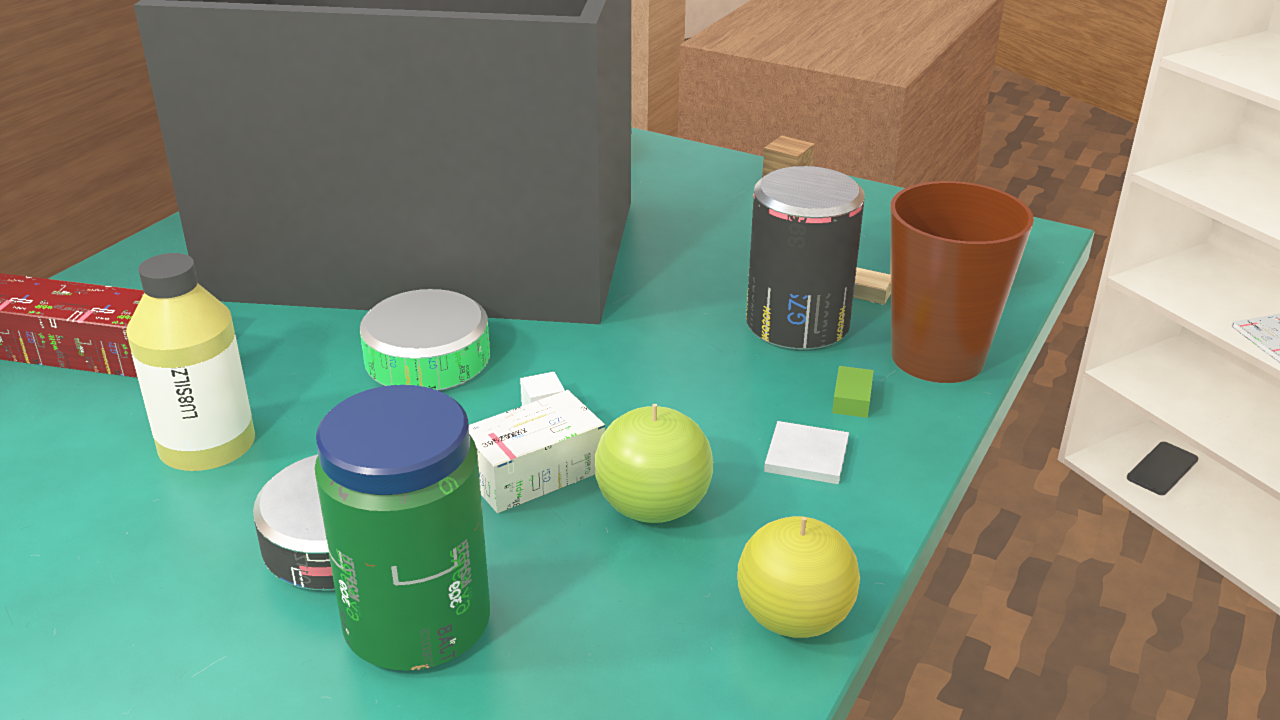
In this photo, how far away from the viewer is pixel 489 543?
27.50 inches

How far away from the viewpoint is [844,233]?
0.820 m

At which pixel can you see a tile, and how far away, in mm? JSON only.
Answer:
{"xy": [807, 452], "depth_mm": 760}

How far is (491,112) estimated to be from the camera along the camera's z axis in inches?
32.08

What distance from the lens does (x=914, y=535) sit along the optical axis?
2.318 feet

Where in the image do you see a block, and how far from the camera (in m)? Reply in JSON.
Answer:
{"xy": [852, 391], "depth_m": 0.804}

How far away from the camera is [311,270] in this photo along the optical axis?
2.940ft

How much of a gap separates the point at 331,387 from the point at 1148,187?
147.6cm

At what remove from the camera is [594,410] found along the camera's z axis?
80.7cm

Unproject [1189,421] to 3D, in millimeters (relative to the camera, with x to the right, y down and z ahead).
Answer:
(880, 99, 1994)

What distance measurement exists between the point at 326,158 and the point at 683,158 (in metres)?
0.390

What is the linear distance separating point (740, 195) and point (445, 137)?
32.8cm

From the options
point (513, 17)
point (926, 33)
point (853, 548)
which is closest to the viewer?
point (853, 548)

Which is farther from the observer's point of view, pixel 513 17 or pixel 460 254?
pixel 460 254

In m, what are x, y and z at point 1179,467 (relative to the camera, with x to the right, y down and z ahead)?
(0.944, 0.188, 2.178)

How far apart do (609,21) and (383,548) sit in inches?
16.79

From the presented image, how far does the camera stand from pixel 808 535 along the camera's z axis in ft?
2.034

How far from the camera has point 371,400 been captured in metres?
0.593
